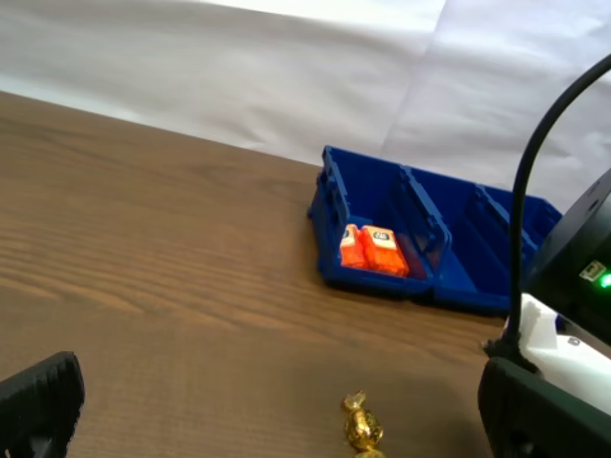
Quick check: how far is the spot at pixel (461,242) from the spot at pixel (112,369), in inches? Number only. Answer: 16.0
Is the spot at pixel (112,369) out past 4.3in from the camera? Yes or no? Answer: Yes
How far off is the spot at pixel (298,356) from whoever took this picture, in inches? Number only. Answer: 12.5
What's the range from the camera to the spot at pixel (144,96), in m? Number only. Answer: 0.564
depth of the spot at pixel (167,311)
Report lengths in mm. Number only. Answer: 312
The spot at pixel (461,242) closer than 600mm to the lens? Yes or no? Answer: Yes
